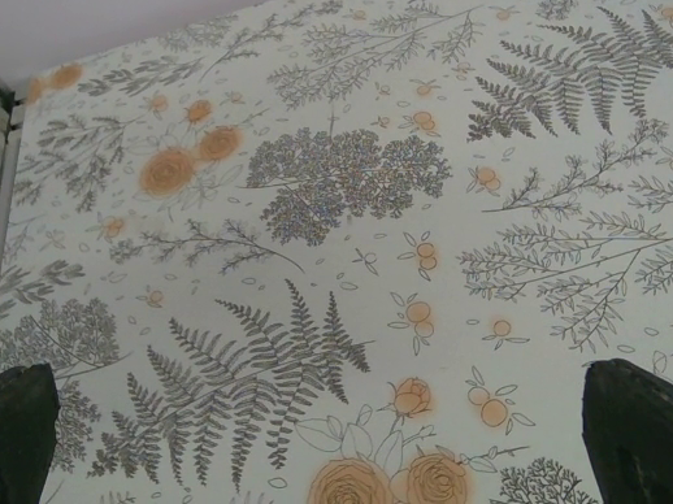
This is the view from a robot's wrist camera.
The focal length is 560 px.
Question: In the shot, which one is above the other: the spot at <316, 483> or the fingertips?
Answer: the fingertips

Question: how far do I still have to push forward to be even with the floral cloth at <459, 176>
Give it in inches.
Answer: 9.5 in

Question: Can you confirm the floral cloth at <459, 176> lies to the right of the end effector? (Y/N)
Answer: Y

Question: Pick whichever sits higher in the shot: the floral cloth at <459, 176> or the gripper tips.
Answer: the floral cloth at <459, 176>

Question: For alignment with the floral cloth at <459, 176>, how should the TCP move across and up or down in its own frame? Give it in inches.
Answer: right 3.4 in and down 2.5 in

